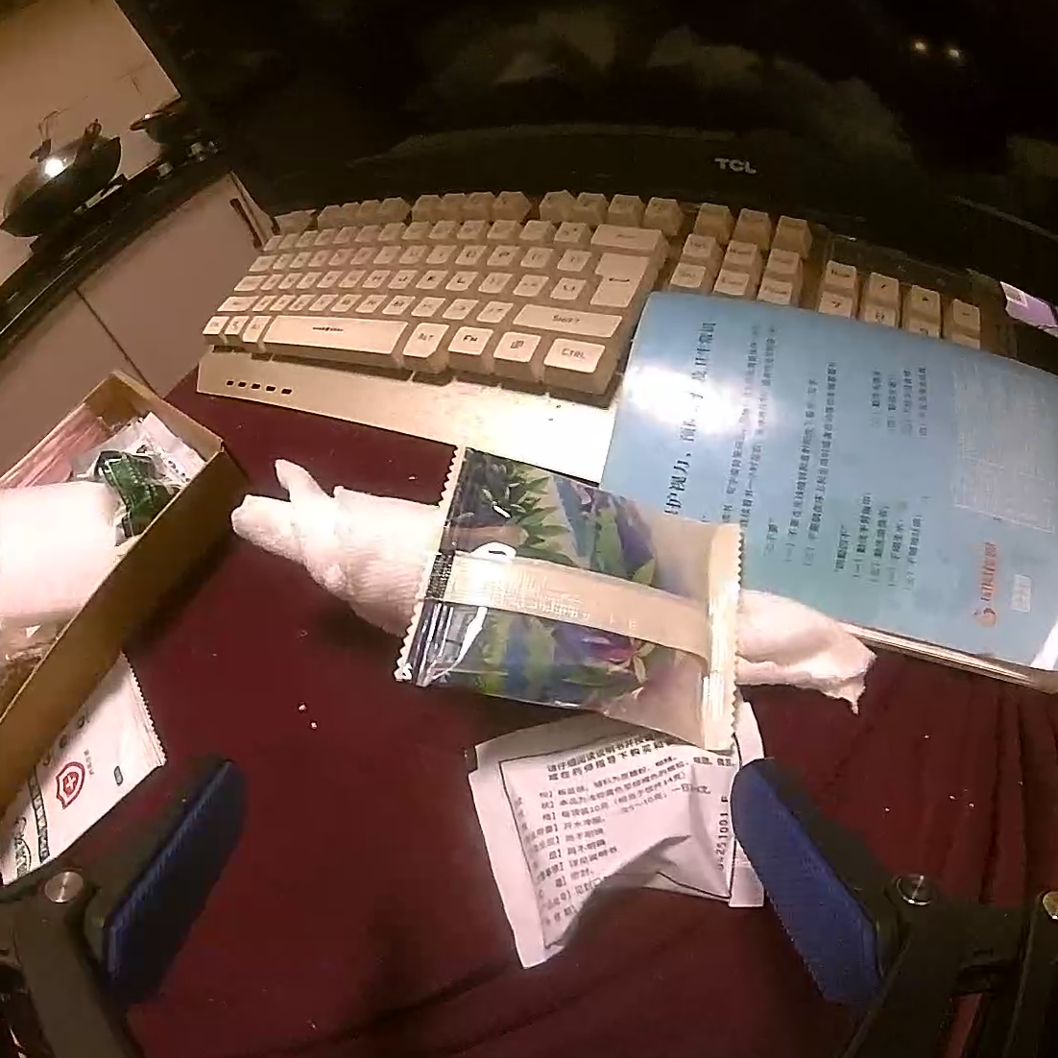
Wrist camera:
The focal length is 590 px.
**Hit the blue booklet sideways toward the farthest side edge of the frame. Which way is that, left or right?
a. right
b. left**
b.

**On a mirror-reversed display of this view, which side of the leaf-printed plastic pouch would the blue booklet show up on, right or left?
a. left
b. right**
a.

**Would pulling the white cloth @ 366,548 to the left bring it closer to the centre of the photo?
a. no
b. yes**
a.

